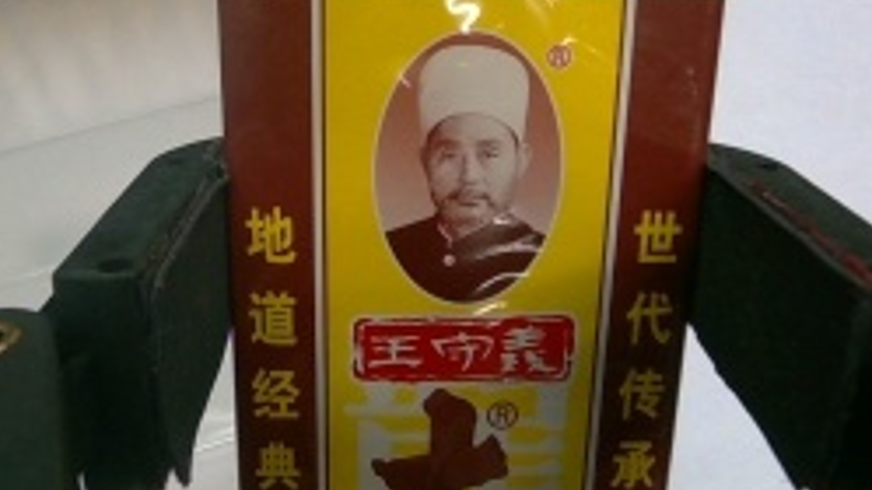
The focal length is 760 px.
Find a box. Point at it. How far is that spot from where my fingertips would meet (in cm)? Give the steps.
Where the fingertips would meet: pixel (450, 201), depth ≈ 11.4 cm
Box: pixel (471, 71), depth ≈ 8.4 cm
Ahead = object depth - fingertip depth = 8.4 - 11.4 = -3.0 cm
Right of the fingertips ≈ 0.0 cm
Down from the fingertips ≈ -1.6 cm
Straight-line distance = sqrt(ahead^2 + right^2 + down^2) = sqrt((-3.0)^2 + 0.0^2 + (-1.6)^2) = 3.4 cm
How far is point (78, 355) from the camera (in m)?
0.067
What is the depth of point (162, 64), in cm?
25.7
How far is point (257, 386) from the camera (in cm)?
9.1
